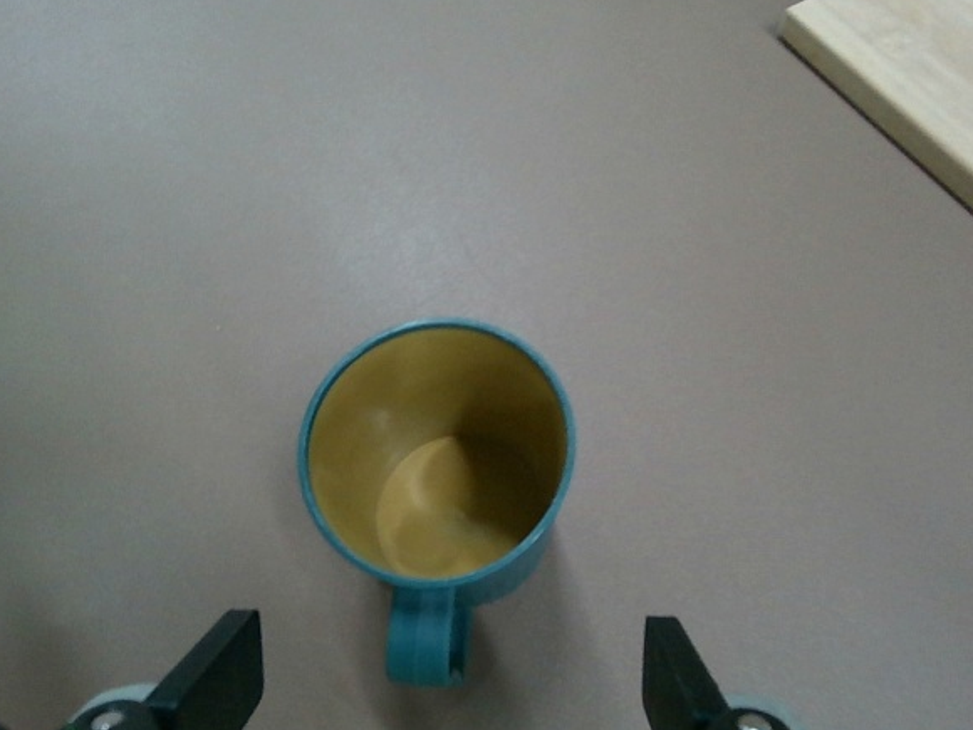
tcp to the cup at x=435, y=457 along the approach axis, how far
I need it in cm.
12.7 cm
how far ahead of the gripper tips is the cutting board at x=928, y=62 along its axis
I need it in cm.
21.3 cm
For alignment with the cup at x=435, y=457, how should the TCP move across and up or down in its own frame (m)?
0.016 m to the left / 0.028 m up
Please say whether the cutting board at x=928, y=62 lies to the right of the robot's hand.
yes
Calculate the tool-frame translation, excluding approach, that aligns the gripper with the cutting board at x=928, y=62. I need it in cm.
24.9 cm to the right / 23.3 cm up
